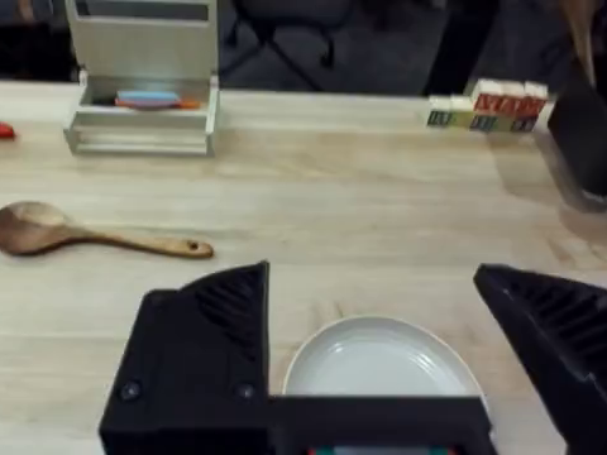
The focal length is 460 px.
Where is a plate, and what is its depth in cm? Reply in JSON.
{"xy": [372, 355], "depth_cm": 43.9}
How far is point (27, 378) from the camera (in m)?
0.42
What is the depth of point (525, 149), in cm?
64.2
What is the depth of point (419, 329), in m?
0.43
